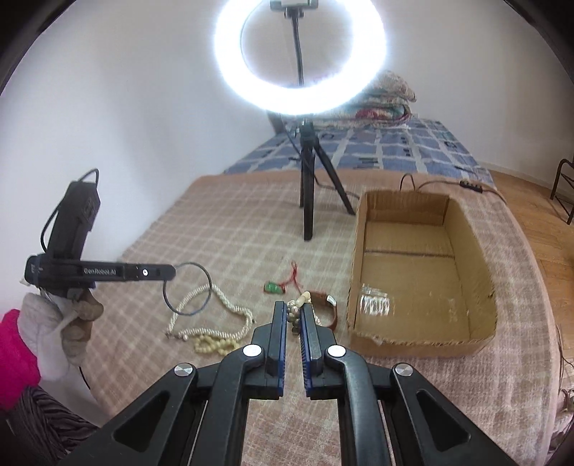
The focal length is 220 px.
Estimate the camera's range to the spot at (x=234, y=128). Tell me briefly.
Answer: 85.8cm.
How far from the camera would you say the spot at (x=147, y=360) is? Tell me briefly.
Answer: The spot at (x=147, y=360) sits about 26.4cm away.
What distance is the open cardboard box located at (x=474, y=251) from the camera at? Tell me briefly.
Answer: Roughly 22.0cm from the viewpoint.
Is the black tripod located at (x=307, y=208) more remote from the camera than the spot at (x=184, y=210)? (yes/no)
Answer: No.
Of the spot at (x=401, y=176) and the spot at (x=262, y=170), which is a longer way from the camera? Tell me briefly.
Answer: Looks like the spot at (x=262, y=170).
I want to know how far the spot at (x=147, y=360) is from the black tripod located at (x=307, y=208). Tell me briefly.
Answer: Roughly 37.4cm.
